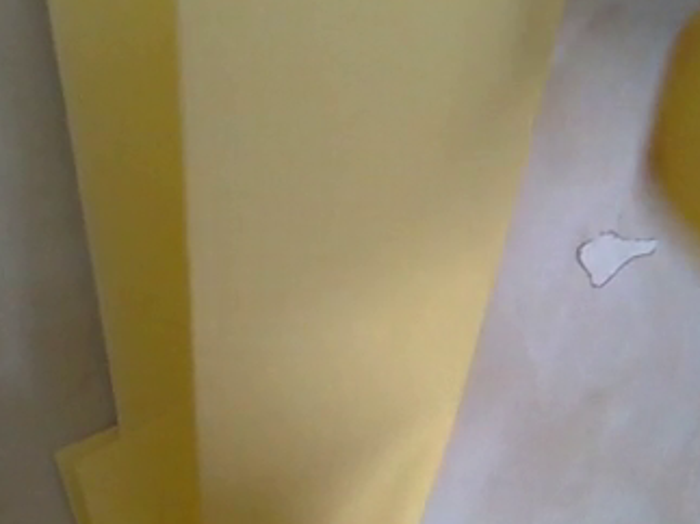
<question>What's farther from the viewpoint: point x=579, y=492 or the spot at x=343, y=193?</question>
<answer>point x=579, y=492</answer>
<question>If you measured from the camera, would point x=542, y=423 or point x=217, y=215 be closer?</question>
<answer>point x=217, y=215</answer>
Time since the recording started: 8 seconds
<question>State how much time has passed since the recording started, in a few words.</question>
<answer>8 seconds</answer>
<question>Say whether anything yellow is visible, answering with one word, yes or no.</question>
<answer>Yes</answer>
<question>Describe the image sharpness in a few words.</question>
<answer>Soft and somewhat blurry.</answer>
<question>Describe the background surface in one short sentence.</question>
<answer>It is a pale, greyish surface with a chipped-looking white patch.</answer>
